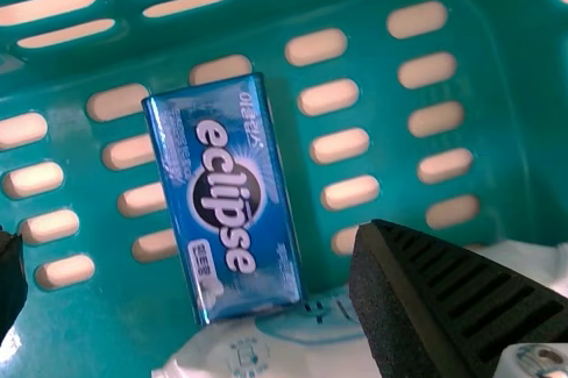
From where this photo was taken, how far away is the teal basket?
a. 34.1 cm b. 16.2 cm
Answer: b
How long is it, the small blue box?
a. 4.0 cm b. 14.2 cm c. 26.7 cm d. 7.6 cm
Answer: d
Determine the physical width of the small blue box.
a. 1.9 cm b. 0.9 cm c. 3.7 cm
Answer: c
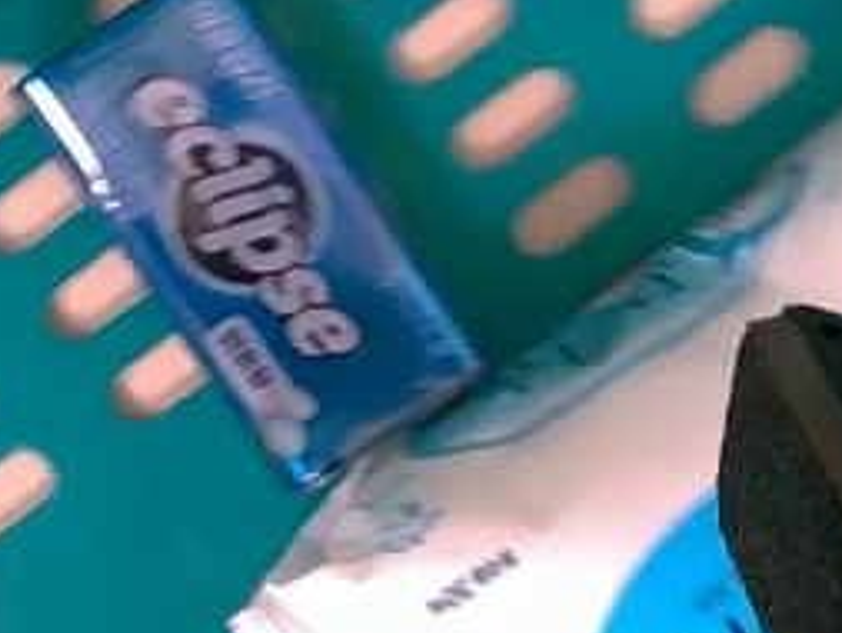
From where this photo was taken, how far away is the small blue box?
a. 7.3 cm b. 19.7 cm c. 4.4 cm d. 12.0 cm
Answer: b
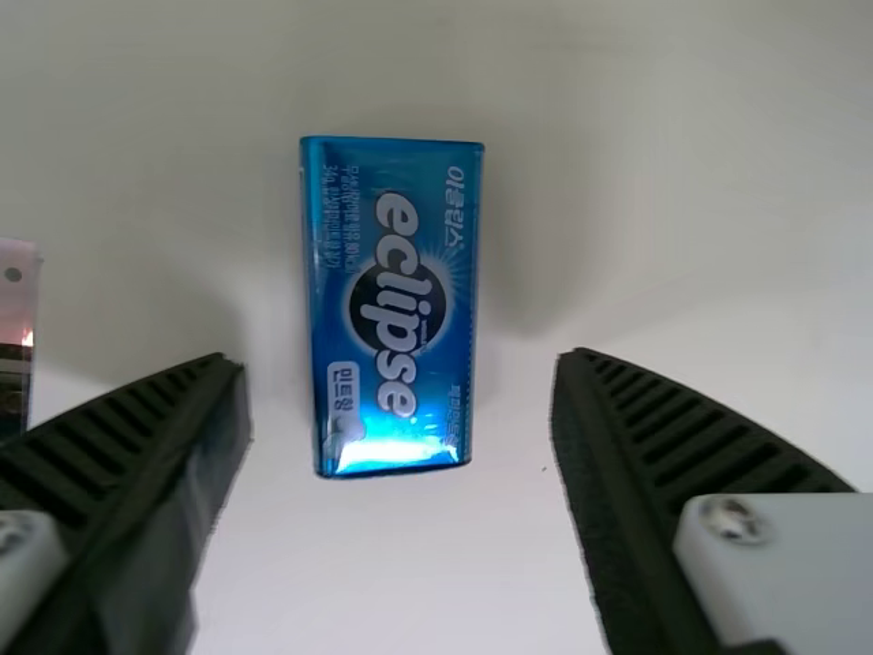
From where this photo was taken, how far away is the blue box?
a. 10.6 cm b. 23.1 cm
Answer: a
